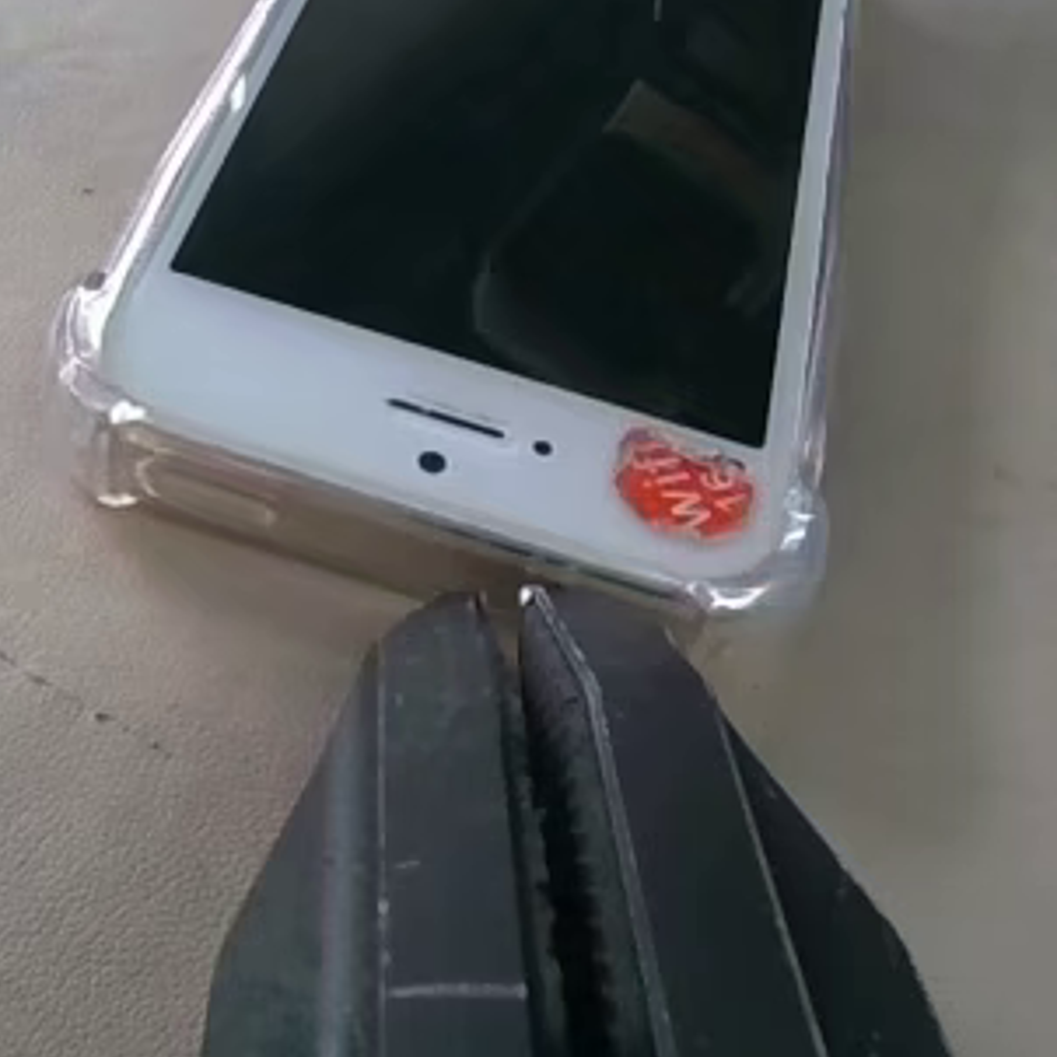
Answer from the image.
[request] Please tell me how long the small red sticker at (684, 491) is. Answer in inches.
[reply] 0.4 in.
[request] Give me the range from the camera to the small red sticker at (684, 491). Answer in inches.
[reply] 4.0 in.
